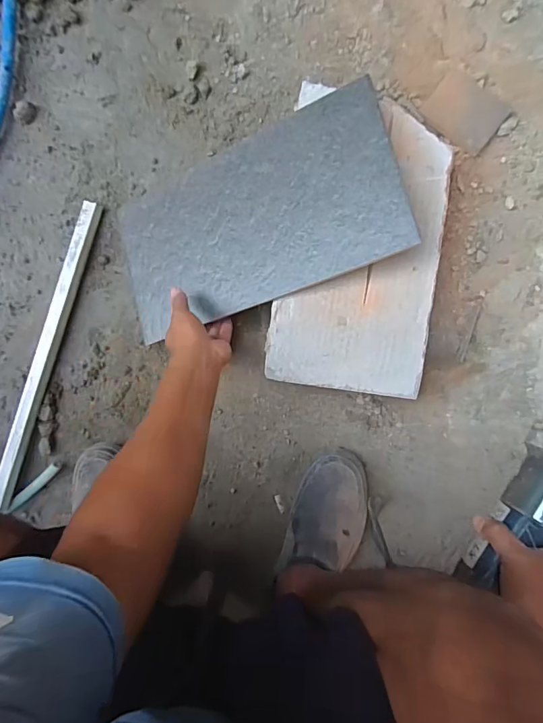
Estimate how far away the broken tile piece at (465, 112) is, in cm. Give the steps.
Edges: (434, 89), (494, 135)
True span ≈ 10.1 cm
Apparent span = √((494 − 434)² + (135 − 89)²) = 76 px
Focal length ≈ 450 px
Distance from the camera = focal length × true span / apparent span = 450 × 10.1 / 76 = 59.8 cm
